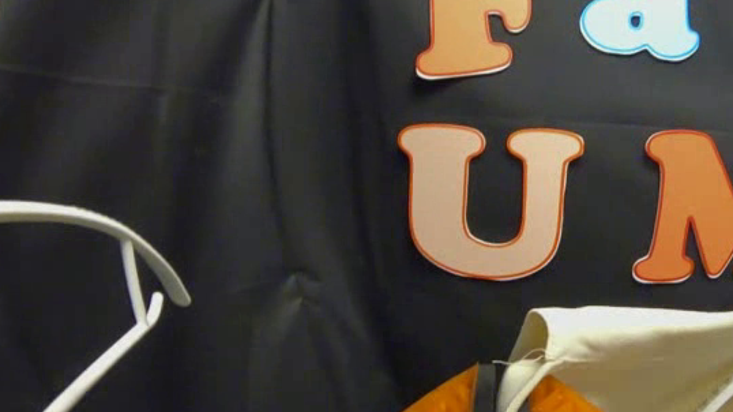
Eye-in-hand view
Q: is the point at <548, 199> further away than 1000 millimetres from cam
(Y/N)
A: N
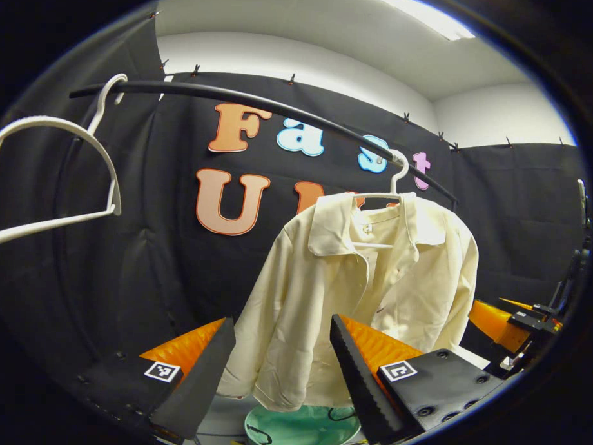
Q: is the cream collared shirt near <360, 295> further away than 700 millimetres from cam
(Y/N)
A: N
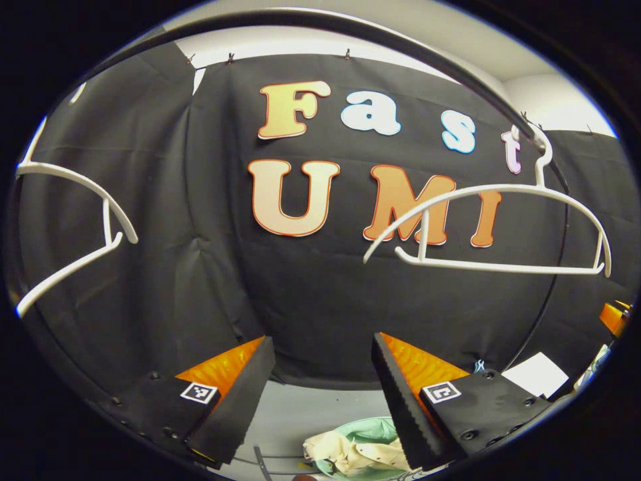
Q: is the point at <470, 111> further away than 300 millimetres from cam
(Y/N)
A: Y
